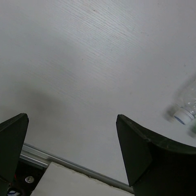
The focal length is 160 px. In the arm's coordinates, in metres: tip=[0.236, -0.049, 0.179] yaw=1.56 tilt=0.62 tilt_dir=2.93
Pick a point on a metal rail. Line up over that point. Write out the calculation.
Metal rail: pixel (52, 157)
Spot straight below the gripper: (63, 84)
Gap right in the picture ≈ -0.029 m
Gap up in the picture ≈ -0.166 m
Picture right, in the arm's axes = (cos(yaw), sin(yaw)) = (cos(1.56), sin(1.56)) = (0.011, 1.000)
Picture up, in the arm's axes = (-sin(yaw), cos(yaw)) = (-1.000, 0.011)
Move = gap right * picture right + gap up * picture up = -0.029 * (0.011, 1.000) + (-0.166) * (-1.000, 0.011) = (0.166, -0.031) m
New position = tip + move = (0.236, -0.049) + (0.166, -0.031) = (0.402, -0.080) m
Length of the move = sqrt(0.166^2 + (-0.031)^2) = 0.169 m
Lined up before the move (within 0.02 m)? 0.169 >= 0.02, so no
